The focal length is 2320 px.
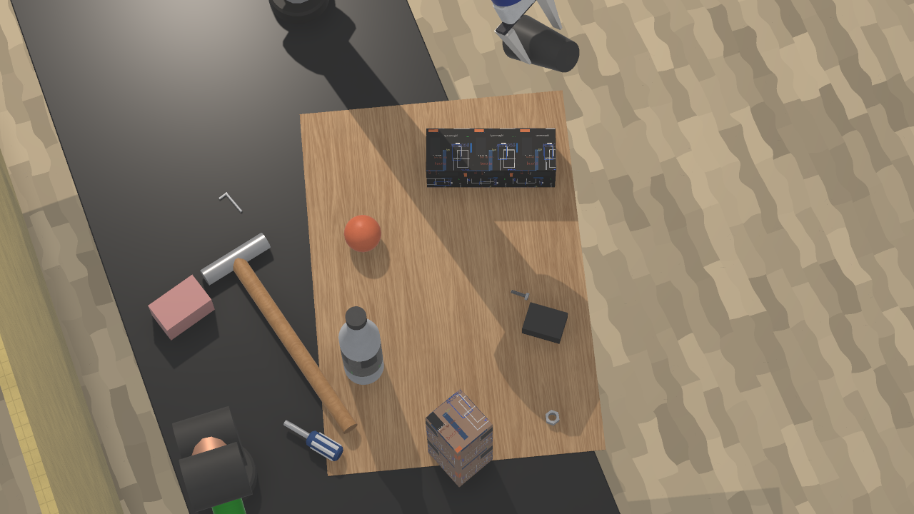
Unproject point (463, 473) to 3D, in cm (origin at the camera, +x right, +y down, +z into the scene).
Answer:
(0.9, 31.5, 337.6)

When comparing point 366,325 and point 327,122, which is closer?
point 366,325

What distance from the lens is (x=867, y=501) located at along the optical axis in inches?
162.60

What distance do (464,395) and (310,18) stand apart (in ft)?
2.431

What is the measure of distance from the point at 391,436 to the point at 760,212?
114.3cm

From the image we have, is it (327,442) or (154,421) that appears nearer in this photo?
(327,442)

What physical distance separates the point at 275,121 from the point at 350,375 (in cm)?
44.6

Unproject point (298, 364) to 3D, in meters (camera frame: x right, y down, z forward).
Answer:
(-0.237, 0.161, 3.478)

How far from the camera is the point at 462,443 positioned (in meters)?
3.260

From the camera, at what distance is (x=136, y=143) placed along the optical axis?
11.904 feet

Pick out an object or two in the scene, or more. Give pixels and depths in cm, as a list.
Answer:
- box (459,437): 326.3 cm

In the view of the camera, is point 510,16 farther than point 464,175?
No

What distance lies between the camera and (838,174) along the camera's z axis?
4.347 meters

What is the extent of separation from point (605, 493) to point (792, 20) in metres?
1.376

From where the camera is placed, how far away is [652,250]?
14.104ft

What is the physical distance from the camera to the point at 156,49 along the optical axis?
3684 mm

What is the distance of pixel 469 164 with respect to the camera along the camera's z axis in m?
3.533

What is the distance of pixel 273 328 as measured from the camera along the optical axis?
11.493 feet
